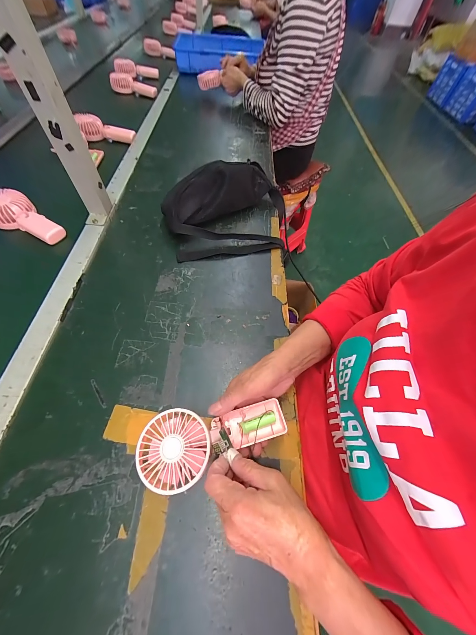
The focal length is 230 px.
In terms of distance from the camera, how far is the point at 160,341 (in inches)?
15.20

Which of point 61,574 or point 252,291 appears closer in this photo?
point 61,574

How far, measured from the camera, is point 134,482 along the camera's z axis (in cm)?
29.0

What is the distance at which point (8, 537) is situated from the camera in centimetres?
25.6

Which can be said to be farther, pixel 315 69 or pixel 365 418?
pixel 315 69

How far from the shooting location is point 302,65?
69.2 centimetres

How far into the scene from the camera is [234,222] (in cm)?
54.9

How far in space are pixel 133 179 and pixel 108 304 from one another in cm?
39.2

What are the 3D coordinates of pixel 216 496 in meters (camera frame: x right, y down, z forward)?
(-0.021, 0.170, 0.217)

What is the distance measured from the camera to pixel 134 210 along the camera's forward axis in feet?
1.797

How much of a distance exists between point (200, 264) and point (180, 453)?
13.44 inches

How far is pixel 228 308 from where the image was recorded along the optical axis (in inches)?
16.73

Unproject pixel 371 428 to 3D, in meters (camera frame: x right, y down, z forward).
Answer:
(0.115, 0.096, 0.196)

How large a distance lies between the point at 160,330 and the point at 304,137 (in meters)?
0.938

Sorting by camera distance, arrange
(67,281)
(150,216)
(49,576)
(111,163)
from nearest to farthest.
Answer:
1. (49,576)
2. (67,281)
3. (150,216)
4. (111,163)

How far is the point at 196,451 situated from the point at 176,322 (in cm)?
21.2

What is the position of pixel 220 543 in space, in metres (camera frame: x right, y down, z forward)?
(-0.021, 0.262, 0.265)

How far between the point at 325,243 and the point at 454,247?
1.455 meters

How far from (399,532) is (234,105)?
4.104 ft

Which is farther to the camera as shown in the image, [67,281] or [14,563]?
[67,281]

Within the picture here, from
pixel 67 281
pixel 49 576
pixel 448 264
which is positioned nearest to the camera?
pixel 448 264

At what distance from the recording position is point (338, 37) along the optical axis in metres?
0.696

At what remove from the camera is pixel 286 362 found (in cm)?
30.0
